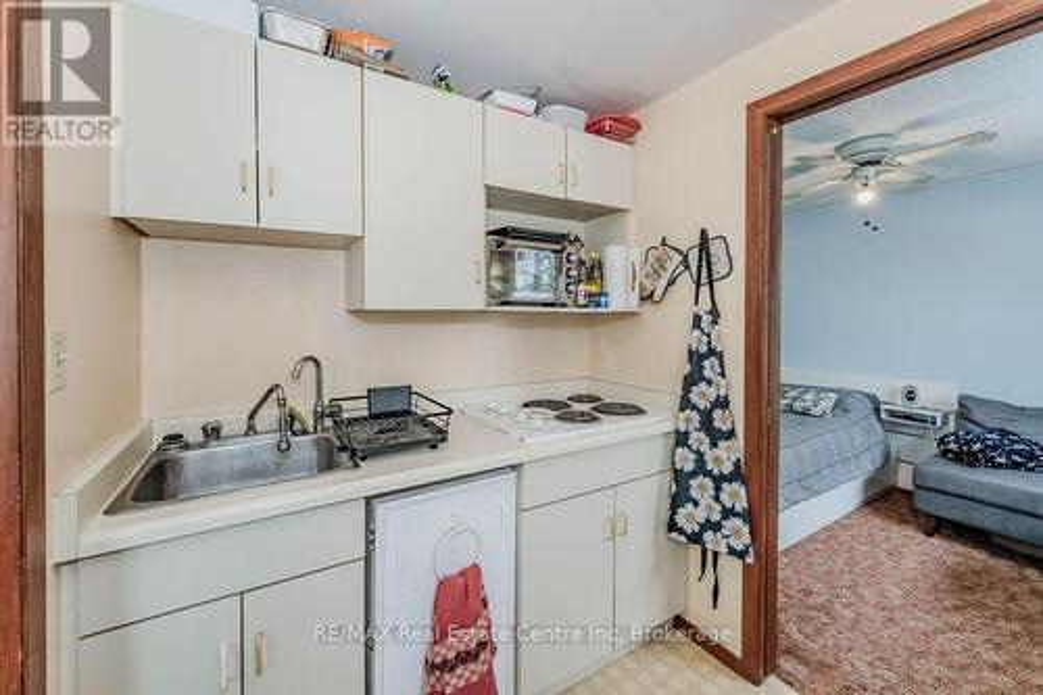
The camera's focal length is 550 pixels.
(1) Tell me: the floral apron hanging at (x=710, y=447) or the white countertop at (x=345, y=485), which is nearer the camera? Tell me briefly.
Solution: Looks like the white countertop.
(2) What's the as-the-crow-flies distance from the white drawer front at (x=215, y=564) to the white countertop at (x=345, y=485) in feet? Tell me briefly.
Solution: roughly 1.2 feet
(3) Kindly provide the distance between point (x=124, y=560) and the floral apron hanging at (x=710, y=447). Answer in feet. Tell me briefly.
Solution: approx 6.3 feet
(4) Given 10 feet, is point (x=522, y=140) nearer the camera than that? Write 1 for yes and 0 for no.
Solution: 1
